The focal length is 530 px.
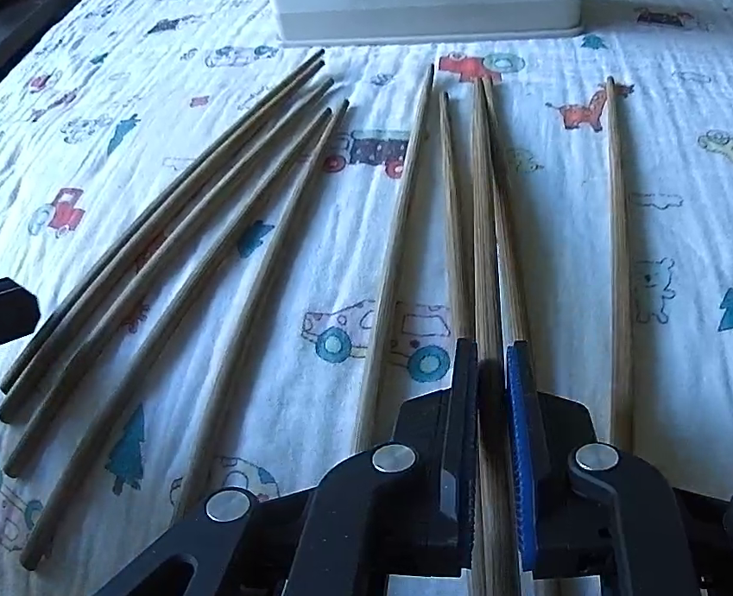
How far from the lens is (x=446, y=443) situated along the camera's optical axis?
0.090 metres

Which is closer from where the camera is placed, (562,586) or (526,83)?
(562,586)

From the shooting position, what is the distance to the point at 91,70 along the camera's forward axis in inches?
14.27

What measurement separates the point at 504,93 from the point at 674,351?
149 millimetres

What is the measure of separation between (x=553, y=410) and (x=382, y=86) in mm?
205

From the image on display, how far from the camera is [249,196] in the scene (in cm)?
22.0

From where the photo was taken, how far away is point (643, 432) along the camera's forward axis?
136 mm

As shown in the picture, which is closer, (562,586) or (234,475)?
(562,586)

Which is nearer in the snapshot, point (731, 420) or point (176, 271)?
point (731, 420)

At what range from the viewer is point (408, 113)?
236 mm

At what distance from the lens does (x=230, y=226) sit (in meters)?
0.212

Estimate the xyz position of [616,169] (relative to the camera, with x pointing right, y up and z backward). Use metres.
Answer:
(0.098, 0.050, -0.189)

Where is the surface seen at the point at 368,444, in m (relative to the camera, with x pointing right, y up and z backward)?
(-0.001, -0.043, -0.153)

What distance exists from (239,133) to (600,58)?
7.59 inches

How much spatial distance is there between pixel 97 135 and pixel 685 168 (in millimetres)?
324

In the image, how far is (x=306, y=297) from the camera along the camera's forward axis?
0.189m

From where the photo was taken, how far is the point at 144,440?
17.1 centimetres
